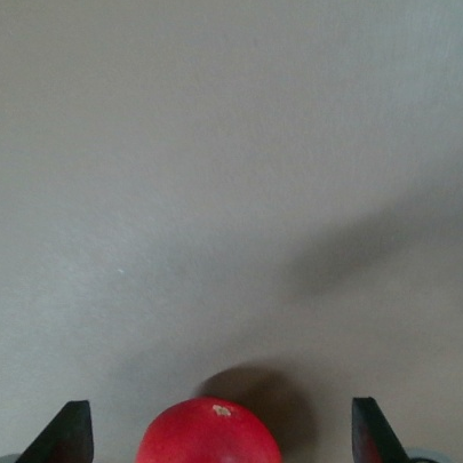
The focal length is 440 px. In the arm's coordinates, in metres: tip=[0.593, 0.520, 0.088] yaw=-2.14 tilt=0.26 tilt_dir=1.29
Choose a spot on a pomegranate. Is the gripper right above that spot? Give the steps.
Pomegranate: at (206, 458)
Going straight down, the gripper lands at: (269, 326)
Gap right in the image ≈ -0.019 m
Gap up in the image ≈ -0.045 m
Image right, in the arm's axes = (cos(yaw), sin(yaw)) = (cos(-2.14), sin(-2.14)) = (-0.539, -0.842)
Image up, in the arm's axes = (-sin(yaw), cos(yaw)) = (0.842, -0.539)
Move = gap right * image right + gap up * image up = -0.019 * (-0.539, -0.842) + (-0.045) * (0.842, -0.539) = (-0.028, 0.040) m
Goal = tip + move = (0.593, 0.520) + (-0.028, 0.040) = (0.565, 0.560) m
Length of the move = sqrt((-0.028)^2 + 0.040^2) = 0.049 m
Lined up (within 0.02 m)? 0.049 >= 0.02, so no
